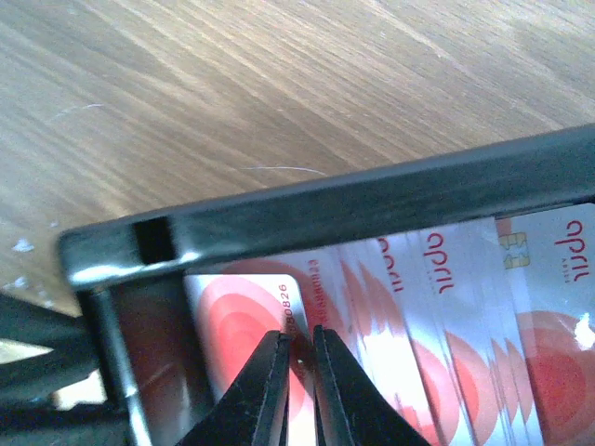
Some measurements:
Question: 10 inches — is the spot at [429, 356] closer than that to the camera? (Y/N)
Answer: Y

Question: What is the distance between the camera and the spot at [359, 86] (inches)? A rough figure will do.
Answer: The depth of the spot at [359, 86] is 5 inches.

Question: Depth of the spot at [310, 31] from the viewer (inches)? A rough figure will do.
Answer: From the viewpoint of this photo, the spot at [310, 31] is 5 inches away.

Question: How do the spot at [10, 270] and the spot at [466, 78] compare, which is closer to the camera?
Answer: Comparing how far the spot at [10, 270] and the spot at [466, 78] are from the camera, the nearer is the spot at [466, 78].

Question: At what distance from the camera does the spot at [299, 106] appear (inches)? A rough figure will do.
Answer: From where the picture was taken, the spot at [299, 106] is about 5 inches away.

Question: The spot at [341, 152] is how far from the camera (inches)? A rough figure will do.
Answer: The spot at [341, 152] sits 5 inches from the camera.

Question: What's the 3D distance the spot at [310, 31] to the spot at [466, 78] (inches)? A rough figure will do.
Answer: Going straight from the spot at [310, 31] to the spot at [466, 78] covers 2 inches.

